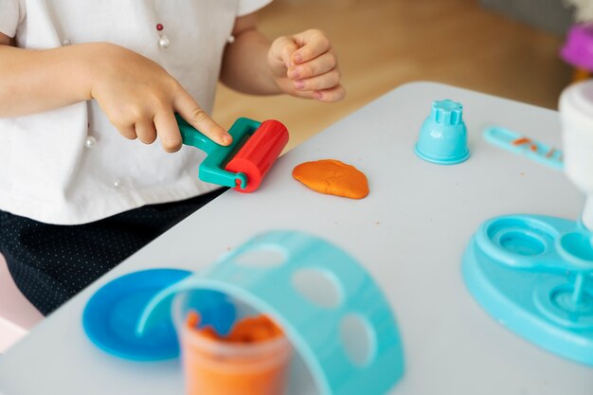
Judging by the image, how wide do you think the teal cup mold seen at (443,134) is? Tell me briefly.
The teal cup mold seen at (443,134): about 3.4 cm.
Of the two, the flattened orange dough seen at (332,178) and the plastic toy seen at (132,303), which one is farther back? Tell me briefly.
It's the flattened orange dough.
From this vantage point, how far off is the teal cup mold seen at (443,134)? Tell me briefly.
Somewhere near 73.3 cm.
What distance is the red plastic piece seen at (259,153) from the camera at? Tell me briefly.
The depth is 70.9 cm.
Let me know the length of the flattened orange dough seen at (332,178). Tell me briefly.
Roughly 5.2 cm at its longest.
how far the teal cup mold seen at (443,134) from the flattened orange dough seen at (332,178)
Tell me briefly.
Around 9.0 cm.
